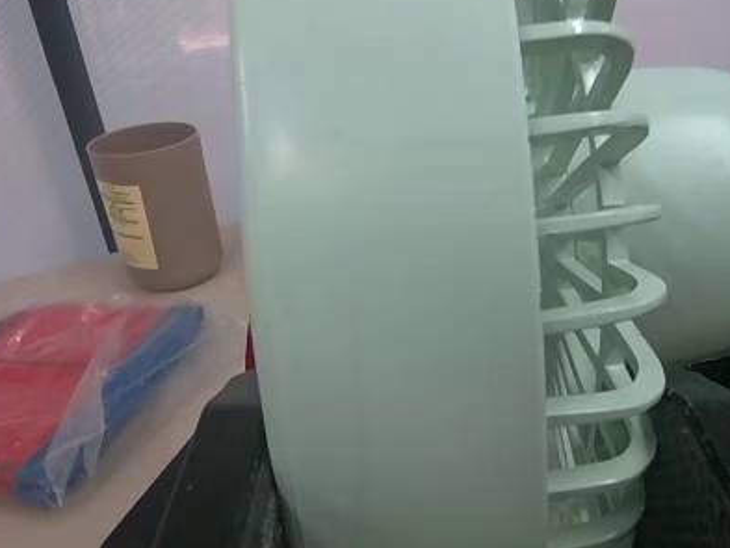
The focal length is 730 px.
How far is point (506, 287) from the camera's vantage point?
6.2 cm

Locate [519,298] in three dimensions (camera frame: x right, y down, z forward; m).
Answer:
(0.013, 0.002, 0.061)

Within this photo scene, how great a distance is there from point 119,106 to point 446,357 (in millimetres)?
753

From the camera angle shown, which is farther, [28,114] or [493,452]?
[28,114]

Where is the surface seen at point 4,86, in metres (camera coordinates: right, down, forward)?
(-0.332, -0.172, 0.715)

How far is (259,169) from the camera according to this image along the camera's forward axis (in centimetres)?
6.4

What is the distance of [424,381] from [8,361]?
399 mm

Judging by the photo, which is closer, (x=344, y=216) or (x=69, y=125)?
(x=344, y=216)

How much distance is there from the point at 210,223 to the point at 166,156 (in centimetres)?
6.7

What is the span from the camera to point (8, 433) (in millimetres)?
349

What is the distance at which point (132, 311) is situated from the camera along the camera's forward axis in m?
0.439

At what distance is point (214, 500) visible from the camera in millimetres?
61

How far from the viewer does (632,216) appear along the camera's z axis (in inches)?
2.83

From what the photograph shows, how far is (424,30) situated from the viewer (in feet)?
0.222

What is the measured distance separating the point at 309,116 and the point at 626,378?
4.0 cm

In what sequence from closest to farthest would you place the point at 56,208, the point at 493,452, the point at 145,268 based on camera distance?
the point at 493,452, the point at 145,268, the point at 56,208

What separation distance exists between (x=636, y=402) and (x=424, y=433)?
0.82 inches

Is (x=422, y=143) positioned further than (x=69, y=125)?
No

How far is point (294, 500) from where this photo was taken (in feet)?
0.214

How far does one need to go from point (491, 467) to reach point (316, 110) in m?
0.035

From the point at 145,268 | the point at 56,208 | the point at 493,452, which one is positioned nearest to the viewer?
the point at 493,452

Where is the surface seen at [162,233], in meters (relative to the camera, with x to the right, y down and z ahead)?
(-0.142, -0.027, 0.534)

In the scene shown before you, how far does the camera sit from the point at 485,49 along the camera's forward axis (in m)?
0.066
